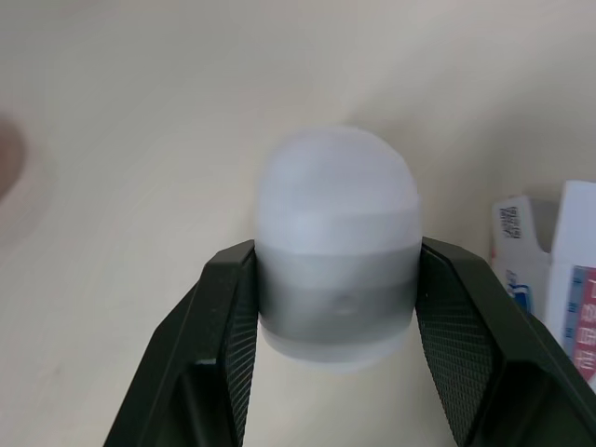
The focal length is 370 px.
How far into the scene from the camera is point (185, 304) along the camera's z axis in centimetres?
6.9

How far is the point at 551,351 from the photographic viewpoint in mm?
60

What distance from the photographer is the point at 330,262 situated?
7.8 cm

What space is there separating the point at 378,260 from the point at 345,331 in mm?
18

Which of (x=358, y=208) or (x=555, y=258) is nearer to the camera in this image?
(x=358, y=208)

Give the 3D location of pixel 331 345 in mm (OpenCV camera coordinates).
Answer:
(7, 27, 82)

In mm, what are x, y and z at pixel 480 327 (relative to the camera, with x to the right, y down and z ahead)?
(30, 17, 62)

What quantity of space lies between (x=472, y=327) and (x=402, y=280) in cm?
2.2

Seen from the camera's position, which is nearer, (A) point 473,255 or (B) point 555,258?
(A) point 473,255

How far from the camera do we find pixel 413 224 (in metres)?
0.085

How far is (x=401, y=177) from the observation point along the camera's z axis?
86mm

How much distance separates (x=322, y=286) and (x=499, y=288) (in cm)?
3.4

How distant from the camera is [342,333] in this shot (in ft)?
0.268

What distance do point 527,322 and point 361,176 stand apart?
1.67 inches

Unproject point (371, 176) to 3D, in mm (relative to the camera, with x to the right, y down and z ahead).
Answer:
(16, -11, 83)

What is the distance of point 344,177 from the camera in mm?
82

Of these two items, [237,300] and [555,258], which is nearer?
[237,300]

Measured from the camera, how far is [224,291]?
7.0 cm

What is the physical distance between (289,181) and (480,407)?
57mm

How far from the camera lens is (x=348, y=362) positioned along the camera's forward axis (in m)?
0.084

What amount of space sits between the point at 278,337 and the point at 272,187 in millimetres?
36
